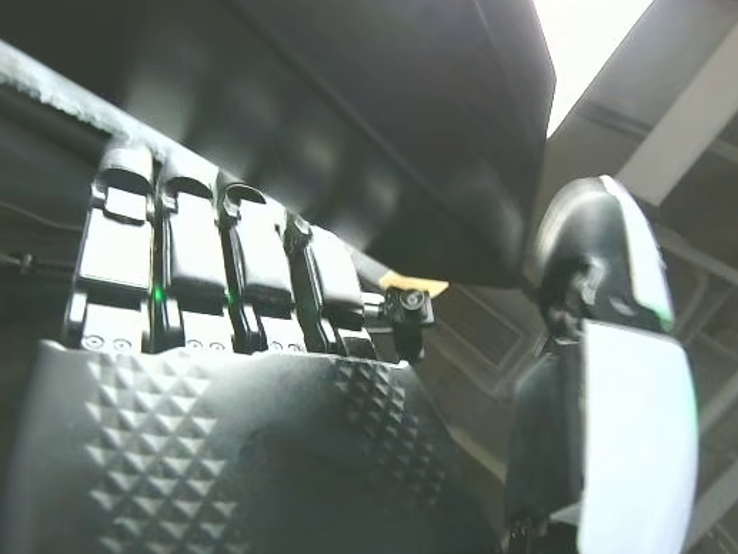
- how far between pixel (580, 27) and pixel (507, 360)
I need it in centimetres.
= 190
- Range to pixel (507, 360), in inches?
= 94
